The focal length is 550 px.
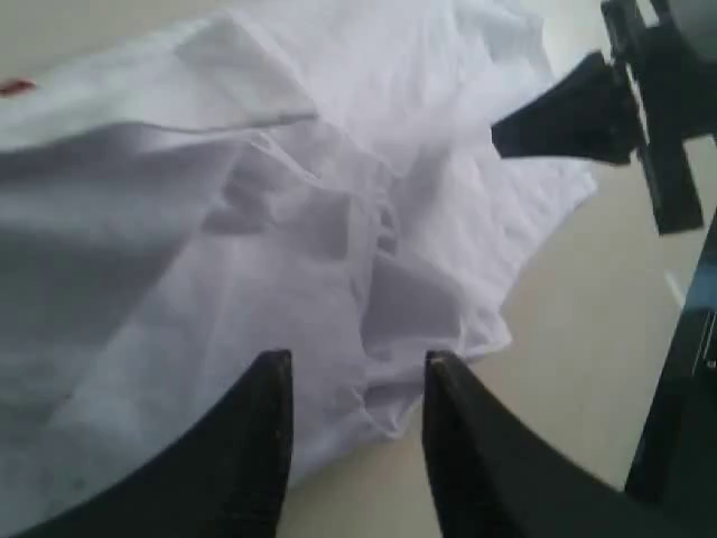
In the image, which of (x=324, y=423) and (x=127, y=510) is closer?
(x=127, y=510)

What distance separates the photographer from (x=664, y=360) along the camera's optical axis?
0.484m

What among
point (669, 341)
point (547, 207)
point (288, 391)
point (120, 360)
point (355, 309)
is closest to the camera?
point (288, 391)

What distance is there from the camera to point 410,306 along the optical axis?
29.0 cm

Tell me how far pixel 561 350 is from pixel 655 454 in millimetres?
131

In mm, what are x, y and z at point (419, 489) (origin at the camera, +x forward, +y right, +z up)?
(264, 30, -117)

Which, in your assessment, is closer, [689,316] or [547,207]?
[547,207]

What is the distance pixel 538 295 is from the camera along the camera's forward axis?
1.245ft

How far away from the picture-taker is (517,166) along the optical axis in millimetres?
403

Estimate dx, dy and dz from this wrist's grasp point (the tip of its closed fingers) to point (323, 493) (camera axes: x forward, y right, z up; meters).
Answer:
(0.109, -0.015, -0.071)

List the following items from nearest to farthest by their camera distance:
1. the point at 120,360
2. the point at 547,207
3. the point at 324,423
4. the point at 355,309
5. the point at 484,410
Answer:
the point at 484,410
the point at 120,360
the point at 324,423
the point at 355,309
the point at 547,207

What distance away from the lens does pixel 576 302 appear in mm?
412

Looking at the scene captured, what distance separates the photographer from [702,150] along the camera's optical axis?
0.723 m

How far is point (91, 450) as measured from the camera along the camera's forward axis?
6.80 inches

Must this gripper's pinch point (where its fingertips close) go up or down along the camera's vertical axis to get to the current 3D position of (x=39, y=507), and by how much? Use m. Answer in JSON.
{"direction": "down", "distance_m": 0.045}

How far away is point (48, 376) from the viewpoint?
172 millimetres

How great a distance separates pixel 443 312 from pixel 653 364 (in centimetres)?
27.0

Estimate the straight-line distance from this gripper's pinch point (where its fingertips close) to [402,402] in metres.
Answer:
0.157

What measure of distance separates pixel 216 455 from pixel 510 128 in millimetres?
278

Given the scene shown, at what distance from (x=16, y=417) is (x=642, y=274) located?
0.494 metres

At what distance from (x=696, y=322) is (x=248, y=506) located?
581 mm

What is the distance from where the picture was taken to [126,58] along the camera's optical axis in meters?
0.218

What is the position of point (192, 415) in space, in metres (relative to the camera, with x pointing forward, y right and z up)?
(0.197, -0.058, -0.061)

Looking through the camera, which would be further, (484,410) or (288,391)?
(288,391)

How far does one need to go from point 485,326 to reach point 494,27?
0.243 m

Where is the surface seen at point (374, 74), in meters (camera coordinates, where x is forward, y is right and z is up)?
(0.310, 0.010, 0.095)

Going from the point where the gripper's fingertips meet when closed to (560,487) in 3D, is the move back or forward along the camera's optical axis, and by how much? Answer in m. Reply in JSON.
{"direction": "back", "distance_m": 0.051}
